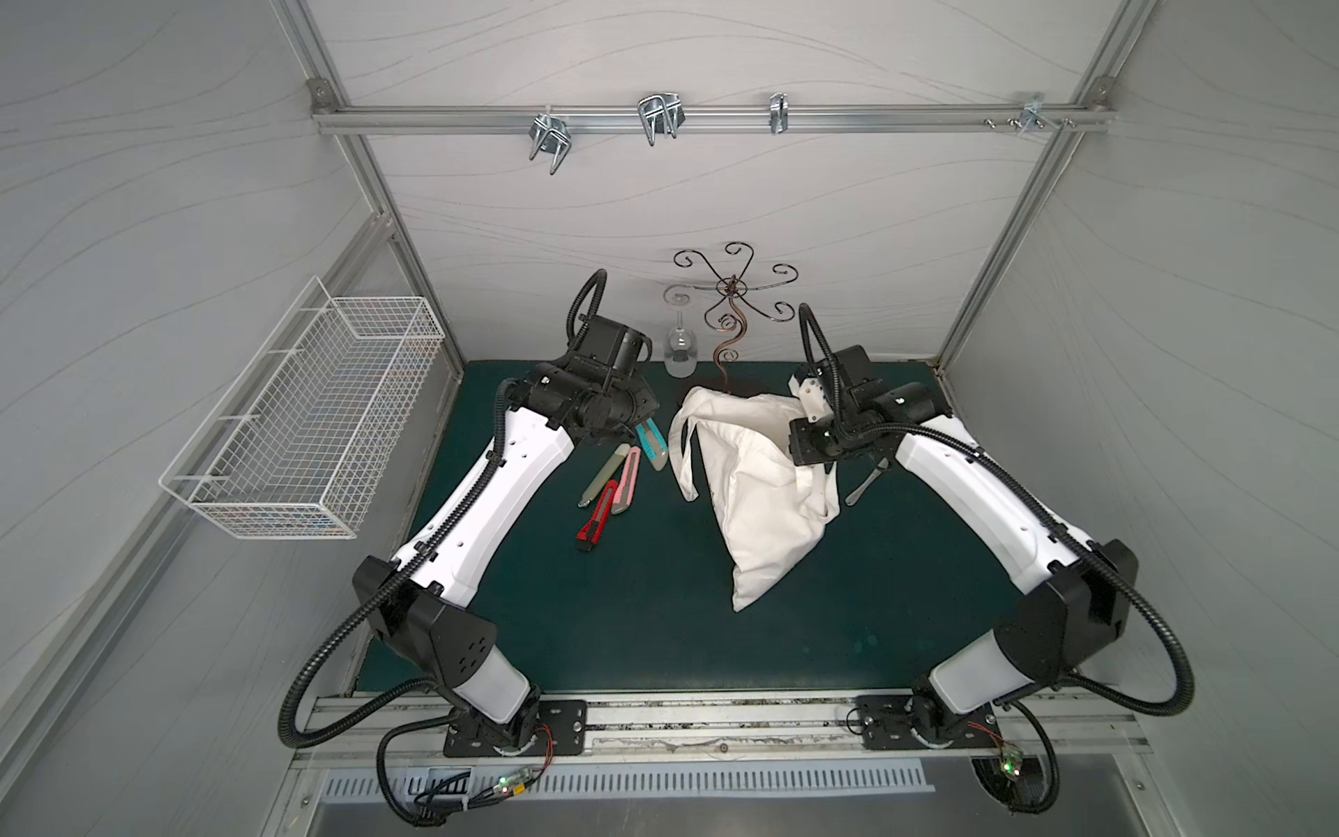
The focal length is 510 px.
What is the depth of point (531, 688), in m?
0.658
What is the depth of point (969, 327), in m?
1.164
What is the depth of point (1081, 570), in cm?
47.8
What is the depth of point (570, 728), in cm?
74.6
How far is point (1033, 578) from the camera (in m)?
0.447
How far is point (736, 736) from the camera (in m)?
0.745
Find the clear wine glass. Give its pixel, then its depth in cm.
(678, 348), 97.0 cm
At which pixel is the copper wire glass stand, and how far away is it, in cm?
(724, 313), 85.5 cm
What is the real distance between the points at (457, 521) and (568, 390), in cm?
15.7
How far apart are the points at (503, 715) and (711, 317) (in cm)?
63.6
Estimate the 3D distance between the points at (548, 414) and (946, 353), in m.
1.076
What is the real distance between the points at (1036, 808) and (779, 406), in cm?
64.3
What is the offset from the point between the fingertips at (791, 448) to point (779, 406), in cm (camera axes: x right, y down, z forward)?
-1.6, -6.8, 1.5
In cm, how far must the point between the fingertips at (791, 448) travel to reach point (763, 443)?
8.2
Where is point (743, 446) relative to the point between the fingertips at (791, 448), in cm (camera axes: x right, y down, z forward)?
-8.4, -0.8, -6.2
